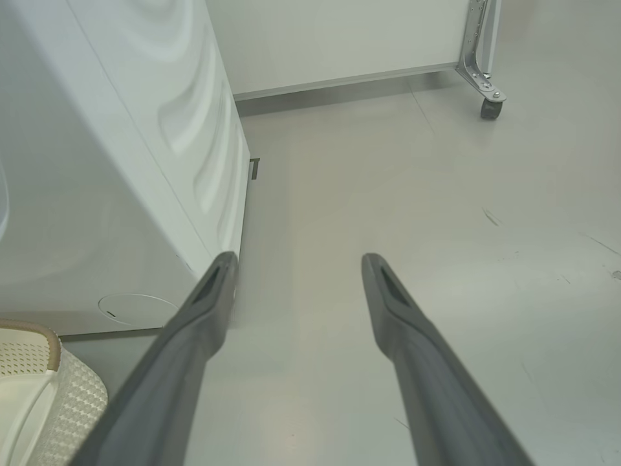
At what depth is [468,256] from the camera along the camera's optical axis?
1.813 ft

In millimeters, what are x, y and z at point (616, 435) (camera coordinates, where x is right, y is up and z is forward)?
(355, -235, 373)

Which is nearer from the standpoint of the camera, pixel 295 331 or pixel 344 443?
pixel 344 443

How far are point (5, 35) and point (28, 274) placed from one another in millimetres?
288

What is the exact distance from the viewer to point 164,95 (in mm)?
340

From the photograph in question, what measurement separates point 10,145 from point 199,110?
259 mm

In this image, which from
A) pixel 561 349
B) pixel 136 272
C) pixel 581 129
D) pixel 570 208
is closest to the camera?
pixel 136 272

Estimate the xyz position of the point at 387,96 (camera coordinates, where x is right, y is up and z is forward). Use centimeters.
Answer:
(21.5, 39.1, 92.3)

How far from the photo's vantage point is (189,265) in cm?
36.3

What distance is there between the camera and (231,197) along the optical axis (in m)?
0.566

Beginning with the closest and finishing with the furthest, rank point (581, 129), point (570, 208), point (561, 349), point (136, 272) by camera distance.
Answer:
point (136, 272) → point (561, 349) → point (570, 208) → point (581, 129)

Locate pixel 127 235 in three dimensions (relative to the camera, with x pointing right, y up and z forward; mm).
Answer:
(-188, -2, 309)

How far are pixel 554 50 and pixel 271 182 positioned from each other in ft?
3.277

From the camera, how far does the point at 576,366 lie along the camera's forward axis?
1.402ft

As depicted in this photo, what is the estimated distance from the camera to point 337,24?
75.1cm

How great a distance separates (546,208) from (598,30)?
952 mm

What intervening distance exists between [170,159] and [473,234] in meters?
0.509

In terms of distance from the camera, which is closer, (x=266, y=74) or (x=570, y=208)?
(x=570, y=208)

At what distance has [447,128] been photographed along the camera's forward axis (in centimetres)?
79.5

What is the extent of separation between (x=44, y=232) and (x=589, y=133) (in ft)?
3.321

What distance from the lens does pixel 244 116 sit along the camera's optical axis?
0.937 meters

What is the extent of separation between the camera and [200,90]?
45.9cm

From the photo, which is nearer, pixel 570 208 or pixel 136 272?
pixel 136 272
